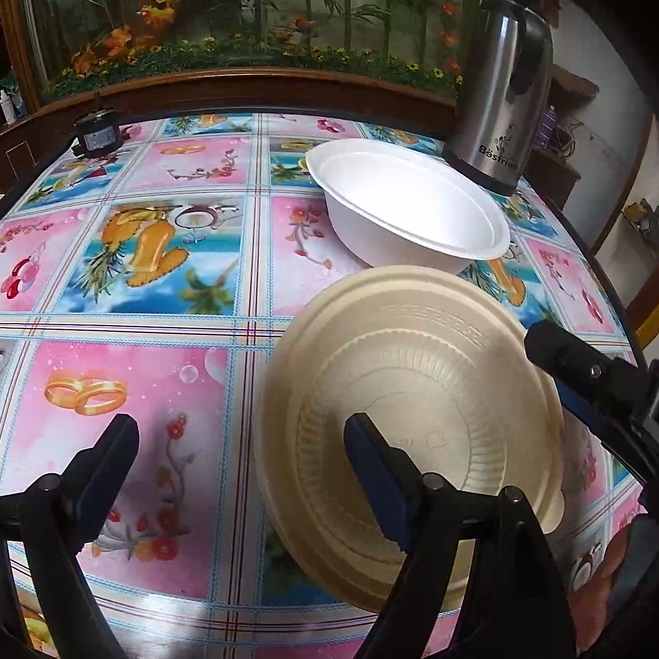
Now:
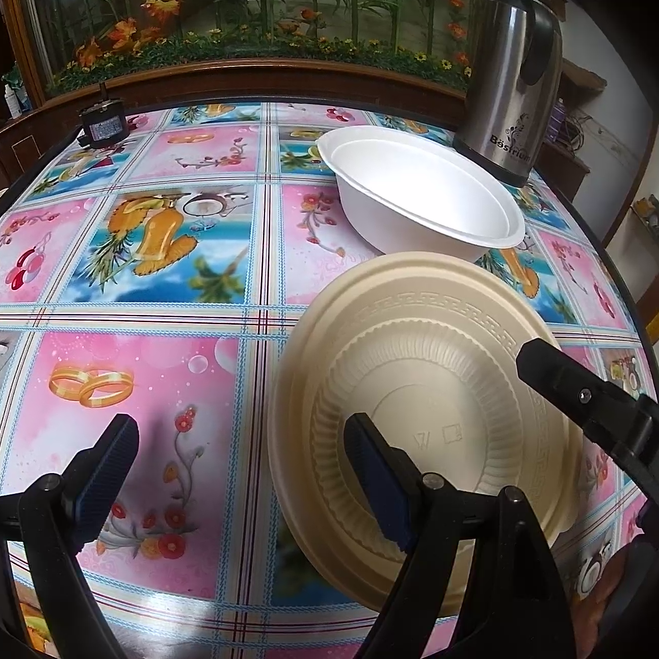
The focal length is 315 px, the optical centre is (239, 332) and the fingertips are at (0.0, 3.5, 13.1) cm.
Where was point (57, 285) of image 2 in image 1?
[52, 295]
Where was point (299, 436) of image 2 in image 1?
[285, 444]
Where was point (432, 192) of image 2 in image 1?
[420, 204]
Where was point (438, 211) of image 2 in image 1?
[424, 224]
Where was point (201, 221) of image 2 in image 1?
[192, 233]
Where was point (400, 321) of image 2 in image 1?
[383, 332]
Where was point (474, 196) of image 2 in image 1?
[461, 208]
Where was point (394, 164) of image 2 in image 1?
[382, 177]
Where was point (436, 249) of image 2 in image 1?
[420, 262]
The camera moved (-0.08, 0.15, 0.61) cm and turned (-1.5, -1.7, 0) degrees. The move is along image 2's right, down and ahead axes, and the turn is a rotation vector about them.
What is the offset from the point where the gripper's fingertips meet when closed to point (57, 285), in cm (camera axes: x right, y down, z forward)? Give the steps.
In image 1: (52, 295)
Lens distortion: too large to triangulate
Estimated depth ≈ 19.6 cm
Right of the camera ≈ -13.0 cm
Down from the camera ≈ -3.3 cm
Offset = (right, down, depth) − fingertips = (-13.0, -3.3, 19.6) − (0.0, 3.5, 13.1) = (-13.0, -6.8, 6.5) cm
Would the fingertips close on that exact spot? no
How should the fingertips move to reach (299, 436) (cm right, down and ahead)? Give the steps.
In image 1: (285, 444)
Lens distortion: small
With the camera's turn undone = (285, 444) rotated by (1.5, 1.7, 0) degrees = (294, 435)
Disparity in x = 294 − 299 = -5 px, too small to triangulate
Estimated depth ≈ 9.0 cm
Right of the camera ≈ 1.8 cm
Down from the camera ≈ 3.2 cm
Offset = (right, down, depth) − fingertips = (1.8, 3.2, 9.0) − (0.0, 3.5, 13.1) = (1.8, -0.3, -4.1) cm
Would the fingertips close on that exact spot? maybe
